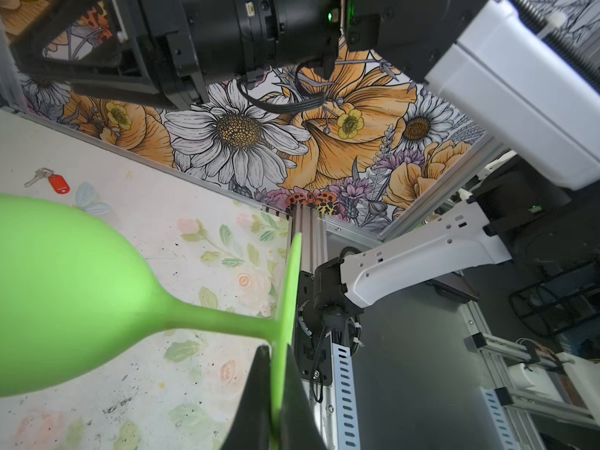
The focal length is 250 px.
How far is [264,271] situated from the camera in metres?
0.54

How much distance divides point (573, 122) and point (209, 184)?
0.65m

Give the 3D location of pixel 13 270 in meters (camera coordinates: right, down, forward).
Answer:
(-0.081, 0.012, 0.064)

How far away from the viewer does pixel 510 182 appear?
10.84 inches

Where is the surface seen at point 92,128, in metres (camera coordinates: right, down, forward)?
(-0.526, -0.228, 0.586)

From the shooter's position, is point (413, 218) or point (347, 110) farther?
point (413, 218)

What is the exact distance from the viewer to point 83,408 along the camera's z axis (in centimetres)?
29.4

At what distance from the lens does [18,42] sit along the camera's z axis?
0.13 metres

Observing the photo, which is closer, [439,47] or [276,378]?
[276,378]

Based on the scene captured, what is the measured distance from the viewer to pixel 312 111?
55.8 cm

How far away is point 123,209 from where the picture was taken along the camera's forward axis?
47.4 cm

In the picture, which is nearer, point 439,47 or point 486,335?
point 439,47

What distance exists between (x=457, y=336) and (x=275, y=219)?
0.54m

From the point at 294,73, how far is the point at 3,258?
53.9 cm

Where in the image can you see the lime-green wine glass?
(51, 296)

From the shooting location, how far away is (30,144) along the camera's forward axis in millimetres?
460

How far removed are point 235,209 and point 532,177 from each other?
20.18 inches

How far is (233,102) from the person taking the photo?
544 millimetres
